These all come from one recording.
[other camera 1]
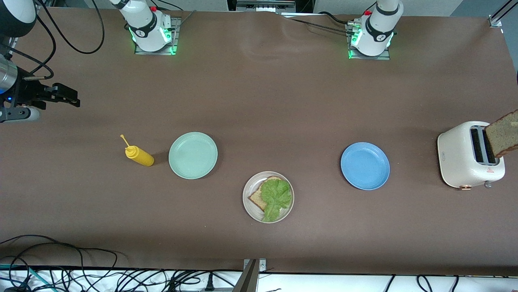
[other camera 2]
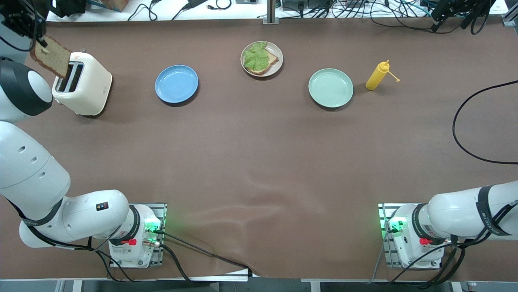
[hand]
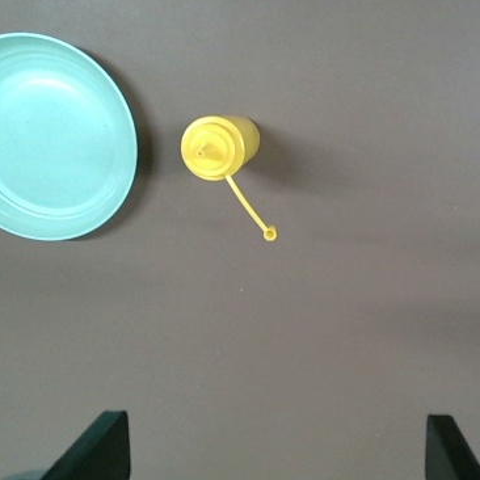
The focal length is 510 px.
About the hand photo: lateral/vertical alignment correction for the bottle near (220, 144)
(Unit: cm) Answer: About 5.5 centimeters to the left and 10.5 centimeters up.
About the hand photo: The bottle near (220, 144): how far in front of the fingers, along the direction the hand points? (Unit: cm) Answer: 21.8 centimeters from the fingertips.
